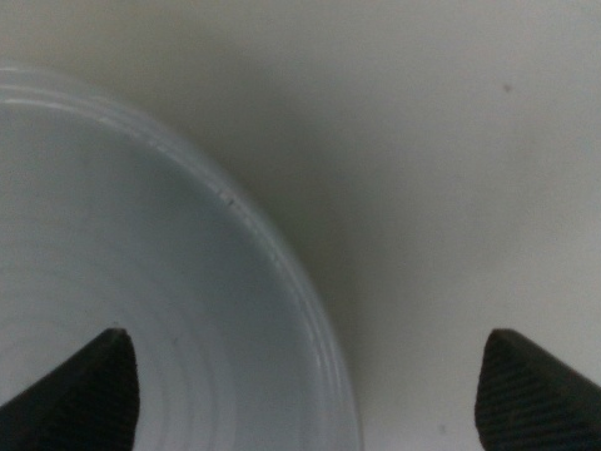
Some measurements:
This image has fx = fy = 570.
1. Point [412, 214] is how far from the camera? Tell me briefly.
The distance from the camera to point [412, 214] is 14.1 centimeters.
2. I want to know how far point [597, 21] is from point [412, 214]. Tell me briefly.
distance from point [597, 21] to point [412, 214] is roughly 5.7 centimeters
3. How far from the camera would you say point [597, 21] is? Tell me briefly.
By my estimate, point [597, 21] is 12.5 centimeters from the camera.
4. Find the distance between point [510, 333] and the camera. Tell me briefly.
The range from the camera to point [510, 333] is 11.7 centimeters.
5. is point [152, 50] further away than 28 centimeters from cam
No.
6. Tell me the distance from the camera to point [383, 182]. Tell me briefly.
The distance between the lens and point [383, 182] is 14.0 centimeters.
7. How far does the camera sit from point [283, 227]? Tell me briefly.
Point [283, 227] sits 14.8 centimeters from the camera.
